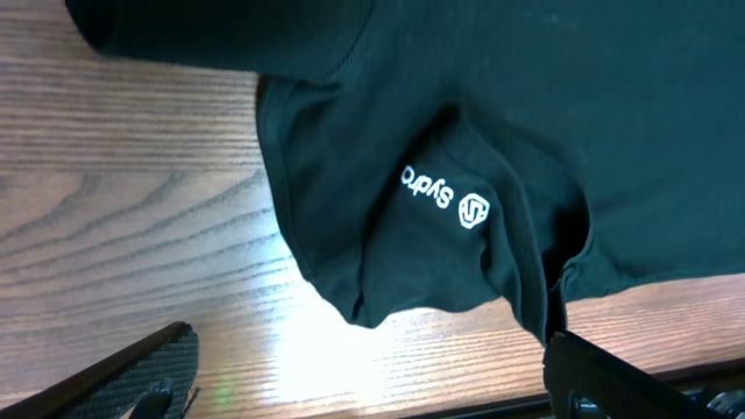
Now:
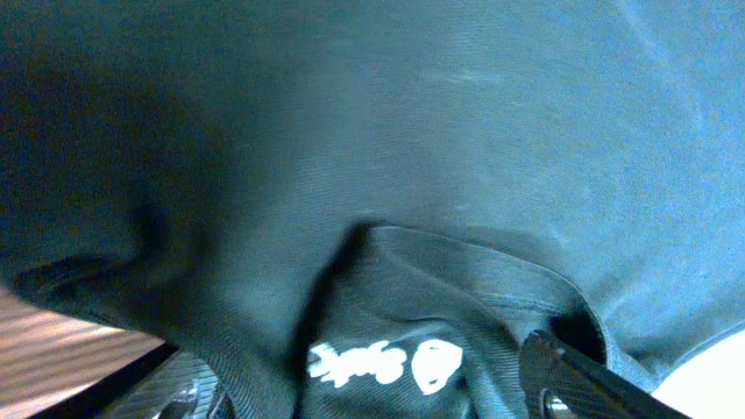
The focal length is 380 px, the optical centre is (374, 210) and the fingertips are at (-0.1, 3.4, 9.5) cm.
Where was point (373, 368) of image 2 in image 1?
[434, 194]
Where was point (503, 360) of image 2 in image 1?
[518, 224]
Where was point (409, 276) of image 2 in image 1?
[475, 140]
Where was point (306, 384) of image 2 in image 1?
[398, 186]
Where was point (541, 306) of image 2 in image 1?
[554, 199]
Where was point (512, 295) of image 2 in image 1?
[536, 182]
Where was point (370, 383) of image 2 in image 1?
[431, 203]
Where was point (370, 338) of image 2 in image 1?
[437, 172]
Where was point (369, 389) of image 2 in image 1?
[430, 206]
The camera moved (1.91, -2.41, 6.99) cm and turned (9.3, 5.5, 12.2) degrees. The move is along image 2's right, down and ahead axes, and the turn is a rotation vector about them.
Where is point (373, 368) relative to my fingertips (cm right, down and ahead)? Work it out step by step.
In image 1: (434, 194)
Lens distortion: small
With the camera's turn undone = (434, 194) rotated by (-9.3, -5.5, -12.2) degrees = (399, 247)
Parallax in y = 247 - 368 = -121 px
Pixels from centre = 247 - 210 = 37 px
Depth = (focal length * move down - pixels from centre * move ahead) / parallax = (380 * (-2.41) - 37 * 6.99) / (-121) = (-915.8 - 258.63) / (-121) = -1174.43 / (-121) = 9.7 cm
Right of the camera = (x - centre x) * depth / focal length = (373 - 374) * 9.7 / 380 = 0.0 cm
Down from the camera = (y - centre y) * depth / focal length = (368 - 210) * 9.7 / 380 = 4.0 cm
Offset = (right, down, depth) - fingertips = (0.0, 4.0, 9.7) - (-0.1, 3.4, 9.5) = (0.1, 0.6, 0.2) cm
Would closing now pinch that exact spot? yes
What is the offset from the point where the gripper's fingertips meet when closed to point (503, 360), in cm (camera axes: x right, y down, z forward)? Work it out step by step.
In image 1: (518, 224)
Lens distortion: small
With the camera's turn undone = (518, 224) rotated by (-9.3, -5.5, -12.2) degrees = (486, 258)
Parallax in y = 258 - 360 = -102 px
Pixels from centre = 258 - 210 = 48 px
Depth = (focal length * move down - pixels from centre * move ahead) / parallax = (380 * (-2.41) - 48 * 6.99) / (-102) = (-915.8 - 335.52) / (-102) = -1251.32 / (-102) = 12.3 cm
Right of the camera = (x - centre x) * depth / focal length = (503 - 374) * 12.3 / 380 = 4.2 cm
Down from the camera = (y - centre y) * depth / focal length = (360 - 210) * 12.3 / 380 = 4.9 cm
Offset = (right, down, depth) - fingertips = (4.2, 4.9, 12.3) - (-0.1, 3.4, 9.5) = (4.3, 1.5, 2.8) cm
Would closing now pinch that exact spot? no
